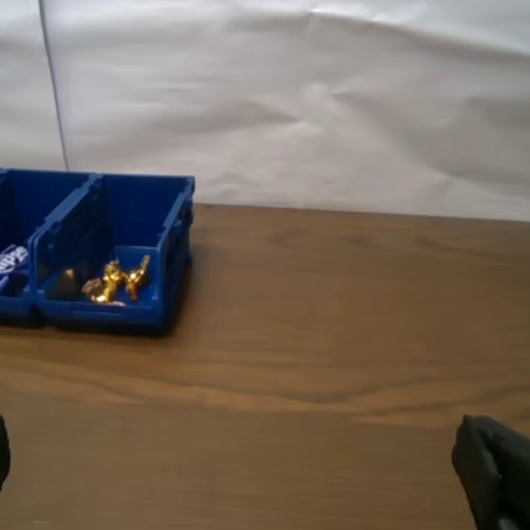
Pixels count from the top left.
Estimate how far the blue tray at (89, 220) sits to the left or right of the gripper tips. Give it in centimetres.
left: 14.0 centimetres

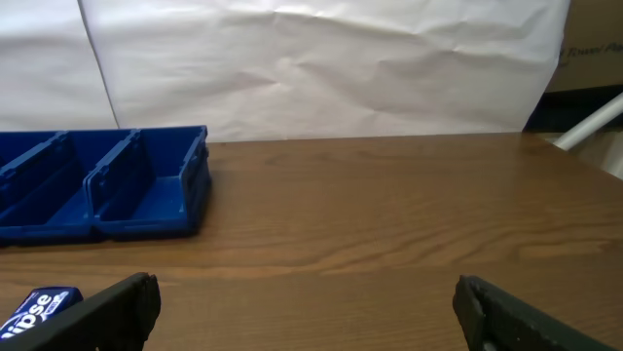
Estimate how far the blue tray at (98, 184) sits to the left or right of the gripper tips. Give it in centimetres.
left: 23.0 centimetres

